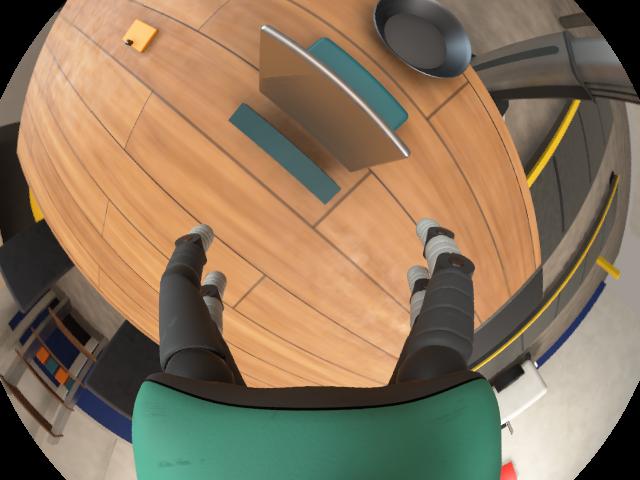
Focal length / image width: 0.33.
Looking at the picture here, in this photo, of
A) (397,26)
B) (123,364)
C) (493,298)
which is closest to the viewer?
(397,26)

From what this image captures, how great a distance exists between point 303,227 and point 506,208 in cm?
36.9

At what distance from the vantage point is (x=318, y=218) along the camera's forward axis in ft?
0.93

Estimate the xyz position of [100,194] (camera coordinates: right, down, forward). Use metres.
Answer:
(-0.433, -0.090, 0.245)

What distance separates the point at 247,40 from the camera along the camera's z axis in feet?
0.56

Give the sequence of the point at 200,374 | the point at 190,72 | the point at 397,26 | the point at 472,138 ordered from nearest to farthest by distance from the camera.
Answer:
the point at 200,374 < the point at 397,26 < the point at 190,72 < the point at 472,138

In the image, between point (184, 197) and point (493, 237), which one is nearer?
point (184, 197)

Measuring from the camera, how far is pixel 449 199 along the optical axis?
0.27 metres

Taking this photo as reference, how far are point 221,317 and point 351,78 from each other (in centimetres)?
24.6

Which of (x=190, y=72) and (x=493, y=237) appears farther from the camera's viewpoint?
(x=493, y=237)

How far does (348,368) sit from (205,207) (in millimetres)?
472

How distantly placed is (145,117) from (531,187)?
5.868 ft

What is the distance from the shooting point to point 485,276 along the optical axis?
1.125 ft

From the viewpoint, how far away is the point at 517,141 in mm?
871

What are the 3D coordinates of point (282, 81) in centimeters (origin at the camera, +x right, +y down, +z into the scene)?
(-2.9, -12.4, 13.1)

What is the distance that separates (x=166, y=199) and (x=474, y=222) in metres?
0.50

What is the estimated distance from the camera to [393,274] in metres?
0.33

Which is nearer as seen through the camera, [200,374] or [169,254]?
[200,374]

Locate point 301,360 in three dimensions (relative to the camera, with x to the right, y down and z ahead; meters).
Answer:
(-0.043, 0.278, 0.430)

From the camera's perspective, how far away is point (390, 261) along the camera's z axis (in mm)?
317

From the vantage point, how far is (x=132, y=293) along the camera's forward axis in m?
0.35

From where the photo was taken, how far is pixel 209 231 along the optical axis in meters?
0.12

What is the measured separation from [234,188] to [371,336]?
374mm
